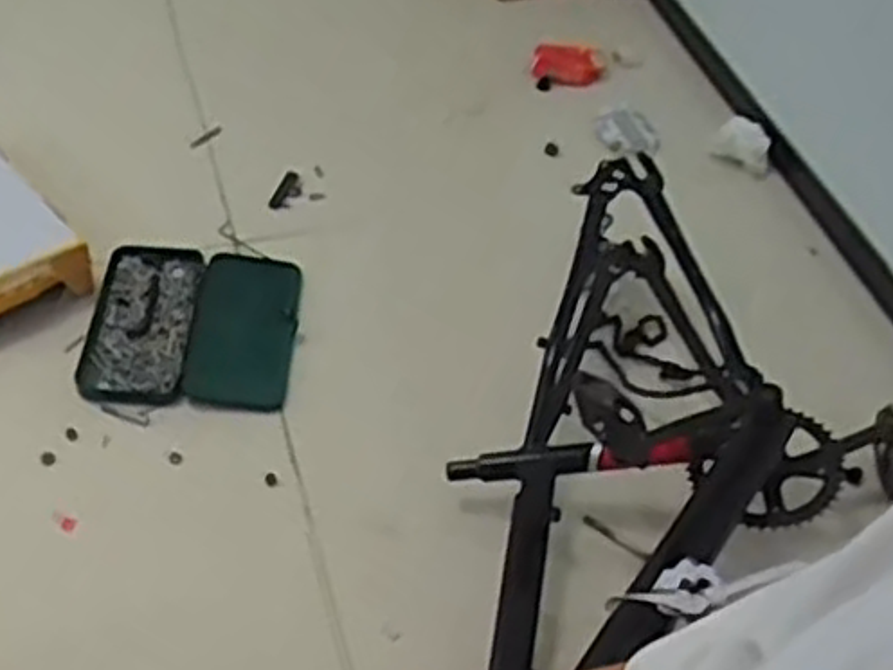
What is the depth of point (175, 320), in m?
1.399
